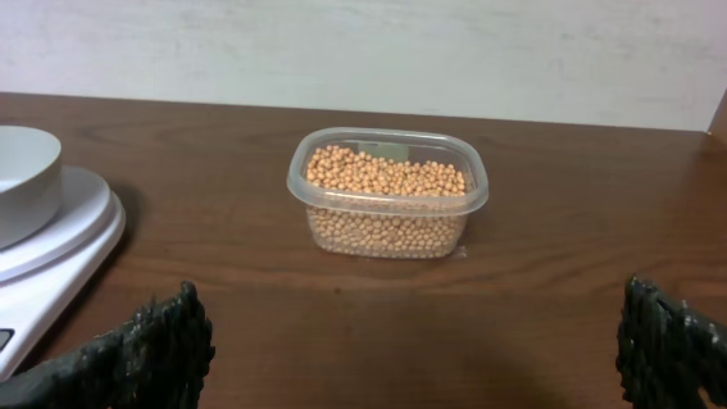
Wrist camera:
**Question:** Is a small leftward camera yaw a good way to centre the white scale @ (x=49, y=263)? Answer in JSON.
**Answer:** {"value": "yes"}

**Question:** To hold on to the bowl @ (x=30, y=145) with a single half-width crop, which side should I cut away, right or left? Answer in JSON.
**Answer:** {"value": "right"}

